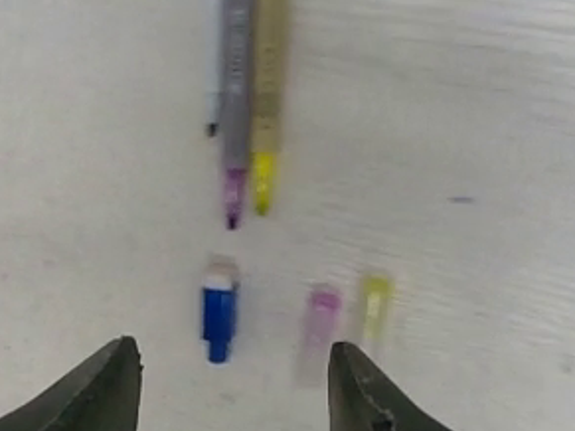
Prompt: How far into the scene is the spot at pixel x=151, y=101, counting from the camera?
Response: 30.9 cm

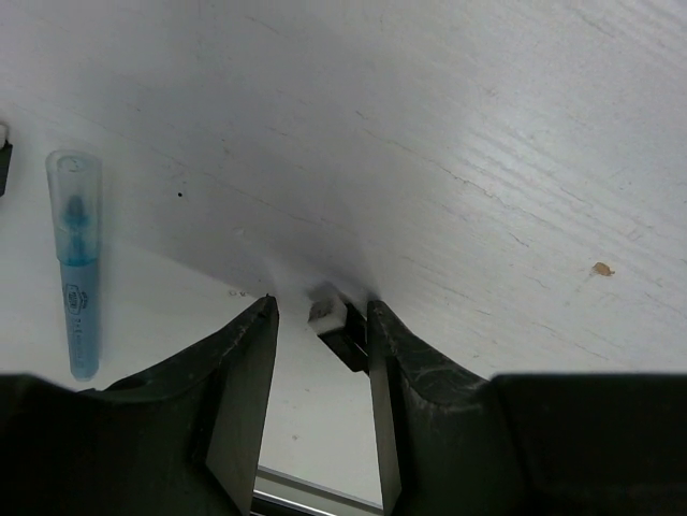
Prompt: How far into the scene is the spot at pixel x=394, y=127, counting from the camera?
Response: 10.6 cm

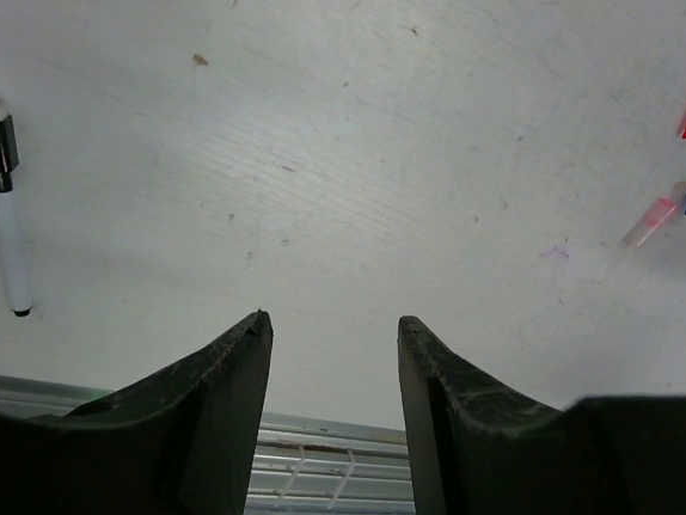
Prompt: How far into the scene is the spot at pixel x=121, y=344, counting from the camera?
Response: 28.2 cm

